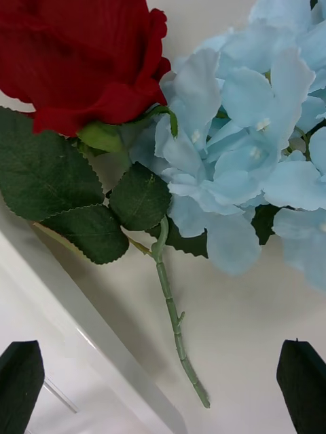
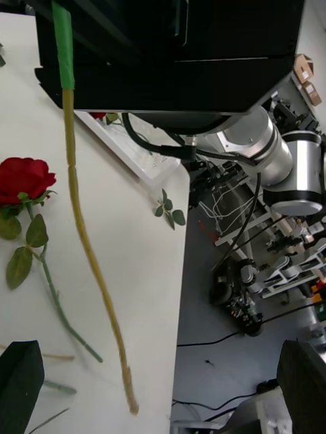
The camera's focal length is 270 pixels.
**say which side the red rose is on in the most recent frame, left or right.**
Left

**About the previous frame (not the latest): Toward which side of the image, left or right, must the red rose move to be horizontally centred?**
Right

